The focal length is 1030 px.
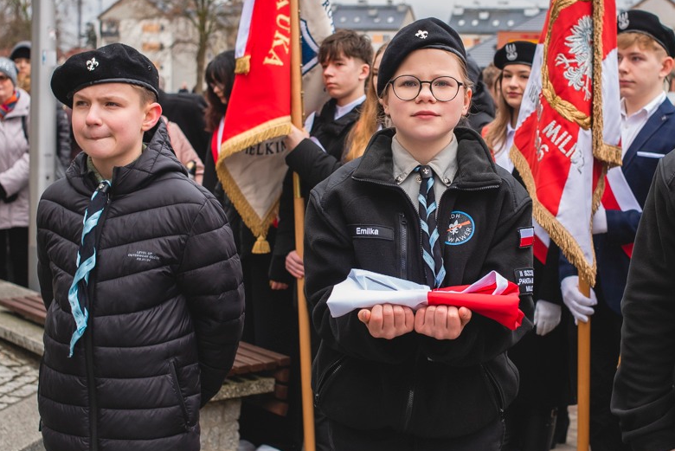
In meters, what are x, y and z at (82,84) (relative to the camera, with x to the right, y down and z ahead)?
(-0.79, -0.44, 3.25)

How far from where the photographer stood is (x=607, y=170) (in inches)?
180

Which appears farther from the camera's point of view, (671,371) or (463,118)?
(463,118)

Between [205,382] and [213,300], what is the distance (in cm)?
29

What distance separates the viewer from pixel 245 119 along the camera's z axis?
5230mm

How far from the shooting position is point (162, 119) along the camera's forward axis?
12.6 ft

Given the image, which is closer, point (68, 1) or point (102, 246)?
point (102, 246)

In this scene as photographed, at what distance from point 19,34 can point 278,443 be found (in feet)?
113

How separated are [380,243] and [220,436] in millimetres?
2706

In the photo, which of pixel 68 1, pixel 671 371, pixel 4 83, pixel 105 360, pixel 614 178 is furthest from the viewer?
pixel 68 1

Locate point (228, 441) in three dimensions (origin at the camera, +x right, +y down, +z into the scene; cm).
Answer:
(-55, 110, 537)

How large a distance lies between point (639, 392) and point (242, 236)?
12.2 ft

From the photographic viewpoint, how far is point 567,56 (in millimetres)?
4598

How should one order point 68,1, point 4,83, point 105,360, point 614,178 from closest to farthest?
point 105,360 → point 614,178 → point 4,83 → point 68,1

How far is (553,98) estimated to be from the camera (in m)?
4.59

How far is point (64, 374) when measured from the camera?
318cm

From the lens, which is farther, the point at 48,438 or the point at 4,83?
the point at 4,83

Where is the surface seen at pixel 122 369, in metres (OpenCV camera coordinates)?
(-0.64, 0.43, 3.14)

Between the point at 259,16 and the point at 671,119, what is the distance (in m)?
2.14

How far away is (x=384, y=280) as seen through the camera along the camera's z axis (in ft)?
8.66

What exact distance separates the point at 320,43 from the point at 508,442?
2280 millimetres

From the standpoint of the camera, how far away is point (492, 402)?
2.98m

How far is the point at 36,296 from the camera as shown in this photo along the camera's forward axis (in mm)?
6640
